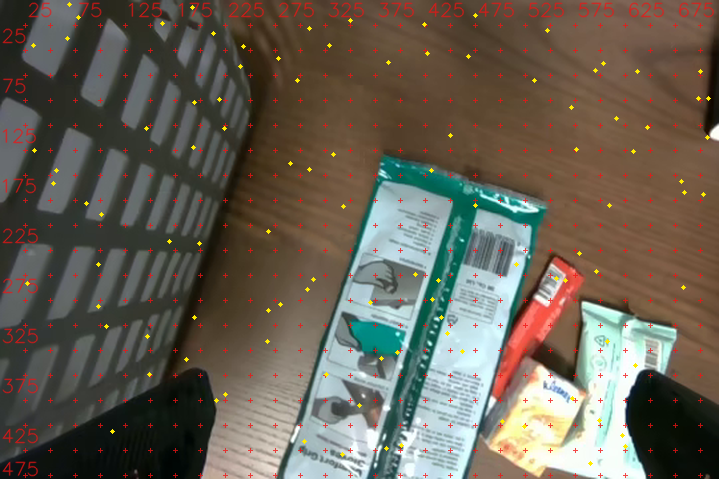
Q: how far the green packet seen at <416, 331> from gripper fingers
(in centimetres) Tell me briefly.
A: Close to 23.6 cm.
